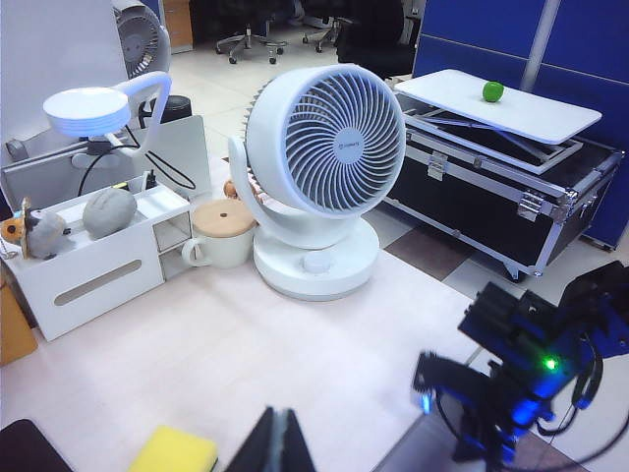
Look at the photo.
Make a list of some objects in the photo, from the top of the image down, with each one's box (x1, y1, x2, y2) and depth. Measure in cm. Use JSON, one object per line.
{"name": "black office chair", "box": [337, 0, 420, 79], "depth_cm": 336.4}
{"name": "white desk fan", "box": [112, 0, 171, 79], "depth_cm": 108.9}
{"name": "white desk fan", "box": [229, 65, 405, 301], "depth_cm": 55.8}
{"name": "white folding table", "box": [396, 70, 601, 145], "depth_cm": 176.2}
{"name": "white desk lamp", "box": [43, 72, 172, 158], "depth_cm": 35.6}
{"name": "green apple", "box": [483, 82, 504, 102], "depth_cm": 181.9}
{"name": "white desk organizer", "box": [6, 178, 192, 341], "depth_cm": 59.6}
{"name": "beige mug", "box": [182, 200, 256, 268], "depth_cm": 68.4}
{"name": "yellow sponge", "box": [129, 426, 217, 472], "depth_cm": 45.4}

